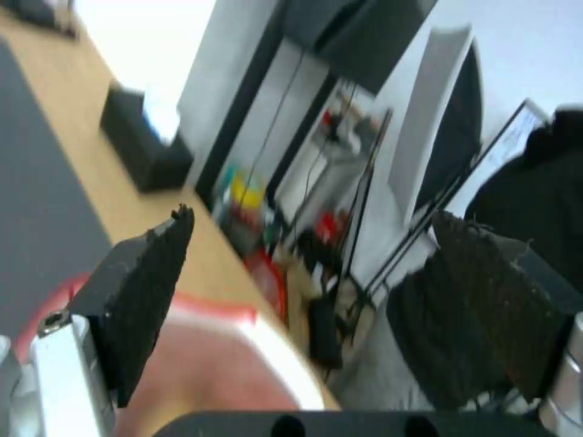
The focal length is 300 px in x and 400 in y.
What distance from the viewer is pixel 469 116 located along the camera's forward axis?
1347 mm

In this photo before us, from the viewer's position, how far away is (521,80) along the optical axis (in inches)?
75.49

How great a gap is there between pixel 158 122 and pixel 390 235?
219.8cm

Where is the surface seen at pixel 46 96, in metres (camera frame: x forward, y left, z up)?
(0.670, 0.563, 0.214)

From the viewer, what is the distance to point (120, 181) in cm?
67.2

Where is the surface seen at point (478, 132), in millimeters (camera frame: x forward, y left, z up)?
(1405, -890, 319)

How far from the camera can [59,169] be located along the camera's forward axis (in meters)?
0.59

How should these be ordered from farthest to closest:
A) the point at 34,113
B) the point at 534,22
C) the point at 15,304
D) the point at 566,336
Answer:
1. the point at 534,22
2. the point at 34,113
3. the point at 15,304
4. the point at 566,336

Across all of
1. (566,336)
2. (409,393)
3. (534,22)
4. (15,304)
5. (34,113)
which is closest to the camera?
(566,336)

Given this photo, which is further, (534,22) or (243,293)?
(534,22)

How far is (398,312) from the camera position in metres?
0.82

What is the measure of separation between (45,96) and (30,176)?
210 mm

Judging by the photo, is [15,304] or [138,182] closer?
[15,304]

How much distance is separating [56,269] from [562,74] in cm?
258.5

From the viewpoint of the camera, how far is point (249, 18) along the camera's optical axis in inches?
31.33

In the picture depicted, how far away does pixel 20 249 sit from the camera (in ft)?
1.55

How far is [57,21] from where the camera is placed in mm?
824

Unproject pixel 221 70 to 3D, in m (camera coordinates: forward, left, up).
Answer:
(0.843, 0.201, 0.323)

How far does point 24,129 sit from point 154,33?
1.206 feet

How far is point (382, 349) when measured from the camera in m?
0.83

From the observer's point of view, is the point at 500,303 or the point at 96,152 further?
the point at 96,152

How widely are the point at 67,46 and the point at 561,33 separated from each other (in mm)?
2558

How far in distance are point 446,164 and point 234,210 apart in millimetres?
1034
